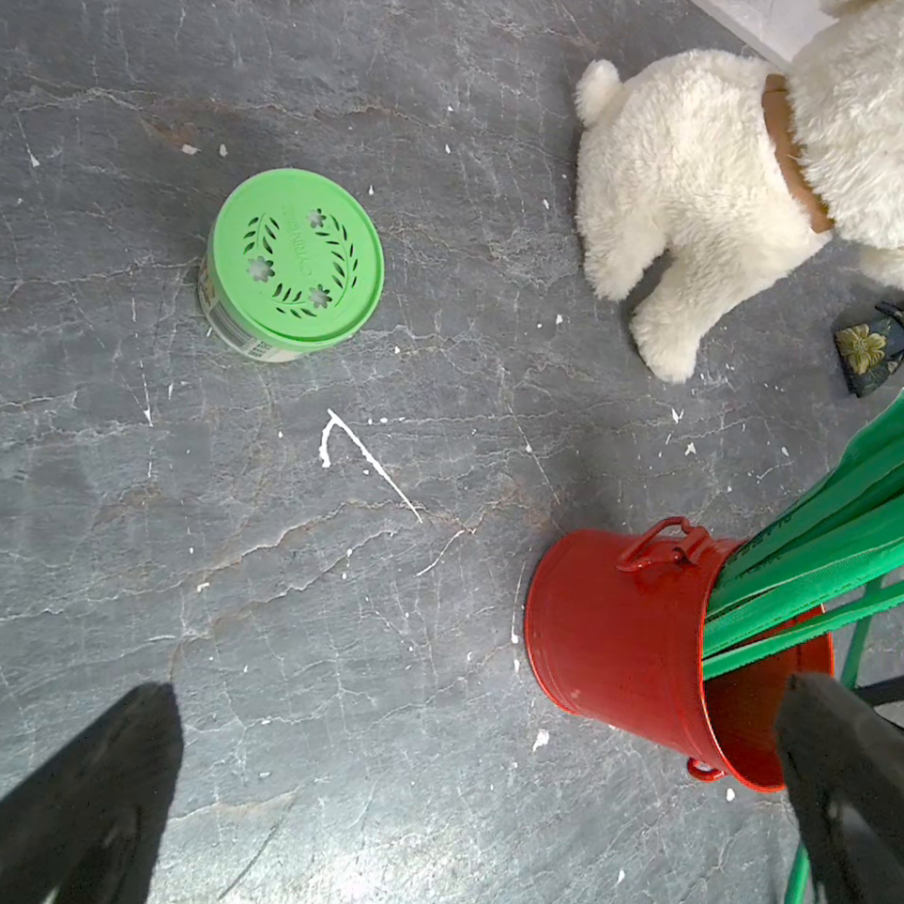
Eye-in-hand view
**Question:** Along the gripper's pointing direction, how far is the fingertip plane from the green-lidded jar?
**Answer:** 172 mm

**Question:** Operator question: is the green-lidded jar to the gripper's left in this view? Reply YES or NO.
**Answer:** YES

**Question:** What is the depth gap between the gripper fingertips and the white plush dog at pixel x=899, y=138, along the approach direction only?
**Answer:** 237 mm

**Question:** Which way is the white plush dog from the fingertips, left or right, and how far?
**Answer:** right by 190 mm

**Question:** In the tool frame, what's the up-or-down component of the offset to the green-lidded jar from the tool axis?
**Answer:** up by 11 mm

